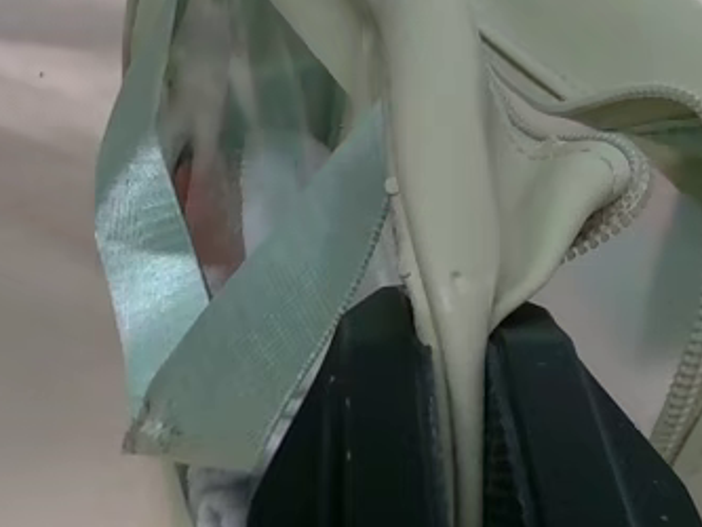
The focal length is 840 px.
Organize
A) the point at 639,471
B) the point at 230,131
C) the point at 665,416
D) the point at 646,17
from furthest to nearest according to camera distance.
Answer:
the point at 230,131 → the point at 646,17 → the point at 665,416 → the point at 639,471

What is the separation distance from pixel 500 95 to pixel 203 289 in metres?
0.11

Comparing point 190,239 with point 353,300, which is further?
point 190,239

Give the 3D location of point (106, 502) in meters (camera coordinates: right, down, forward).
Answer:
(-0.066, 0.064, 0.226)

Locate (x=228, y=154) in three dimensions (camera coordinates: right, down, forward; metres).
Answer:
(-0.029, -0.026, 0.199)

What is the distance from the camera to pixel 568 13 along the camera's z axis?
0.13m

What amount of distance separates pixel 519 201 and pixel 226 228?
116mm

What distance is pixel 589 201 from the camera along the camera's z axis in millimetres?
91

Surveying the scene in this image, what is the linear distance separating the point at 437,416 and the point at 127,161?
0.17 metres

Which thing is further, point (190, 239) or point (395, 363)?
point (190, 239)

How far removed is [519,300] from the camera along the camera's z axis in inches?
3.24

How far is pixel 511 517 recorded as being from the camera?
6.7 centimetres

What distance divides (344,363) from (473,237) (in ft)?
0.06

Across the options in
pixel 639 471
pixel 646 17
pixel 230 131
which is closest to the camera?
pixel 639 471

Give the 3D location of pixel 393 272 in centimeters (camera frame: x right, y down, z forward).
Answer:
(0.5, 0.1, 9.2)

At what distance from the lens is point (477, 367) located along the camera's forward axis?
77mm

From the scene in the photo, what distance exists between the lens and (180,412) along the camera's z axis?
0.14m

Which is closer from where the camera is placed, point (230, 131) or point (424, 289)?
point (424, 289)

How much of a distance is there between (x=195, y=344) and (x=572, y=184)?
6.9 cm

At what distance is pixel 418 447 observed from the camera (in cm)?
6.7

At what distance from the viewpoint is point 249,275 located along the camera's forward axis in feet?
0.42

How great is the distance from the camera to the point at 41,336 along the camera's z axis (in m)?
0.26

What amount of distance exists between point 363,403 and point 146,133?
16.8 cm
